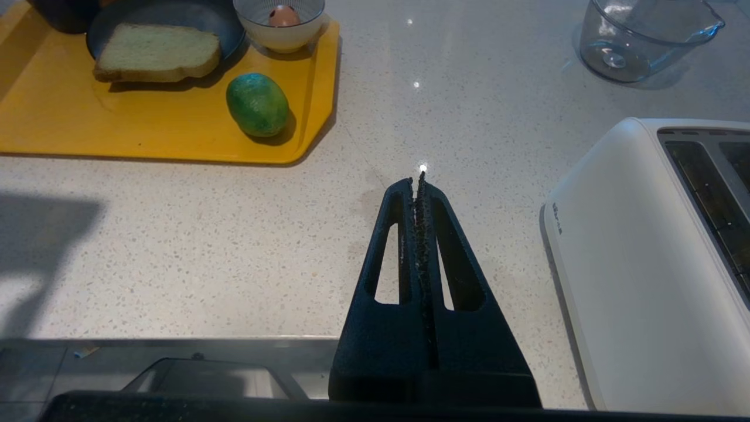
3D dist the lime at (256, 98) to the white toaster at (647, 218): 36.0 cm
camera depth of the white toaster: 25.4 cm
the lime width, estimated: 6.0 cm
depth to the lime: 39.5 cm
